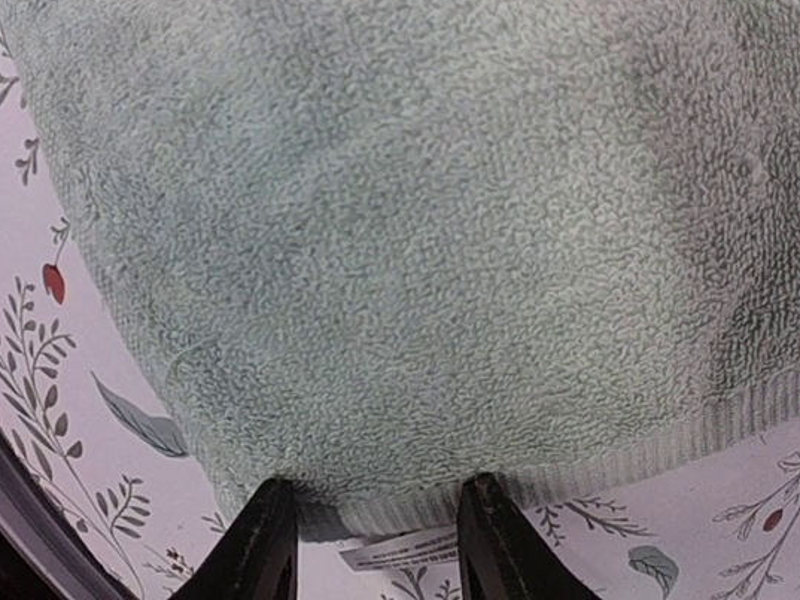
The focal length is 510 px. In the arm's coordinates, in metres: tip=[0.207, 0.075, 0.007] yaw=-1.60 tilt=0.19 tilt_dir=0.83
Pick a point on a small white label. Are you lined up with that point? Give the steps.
Small white label: pixel (432, 547)
Where the gripper would land: (378, 494)
Gap right in the image ≈ 0.012 m
Gap up in the image ≈ -0.018 m
Image right, in the arm's axes = (cos(yaw), sin(yaw)) = (cos(-1.60), sin(-1.60)) = (-0.029, -1.000)
Image up, in the arm's axes = (-sin(yaw), cos(yaw)) = (1.000, -0.029)
Move = gap right × image right + gap up × image up = 0.012 × (-0.029, -1.000) + (-0.018) × (1.000, -0.029) = (-0.018, -0.011) m
Goal = tip + move = (0.207, 0.075) + (-0.018, -0.011) = (0.189, 0.064) m
Length of the move = √((-0.018)² + (-0.011)²) = 0.021 m
Lined up (within 0.02 m)? 0.021 ≥ 0.02, so no
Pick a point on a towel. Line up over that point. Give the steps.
Towel: pixel (449, 182)
Where the gripper would land: (378, 494)
Gap right in the image ≈ 0.011 m
Gap up in the image ≈ 0.062 m
Image right, in the arm's axes = (cos(yaw), sin(yaw)) = (cos(-1.60), sin(-1.60)) = (-0.029, -1.000)
Image up, in the arm's axes = (-sin(yaw), cos(yaw)) = (1.000, -0.029)
Move = gap right × image right + gap up × image up = 0.011 × (-0.029, -1.000) + 0.062 × (1.000, -0.029) = (0.062, -0.013) m
Goal = tip + move = (0.207, 0.075) + (0.062, -0.013) = (0.269, 0.062) m
Length of the move = √(0.062² + (-0.013)²) = 0.063 m
Lined up before the move (within 0.02 m)? 0.063 ≥ 0.02, so no
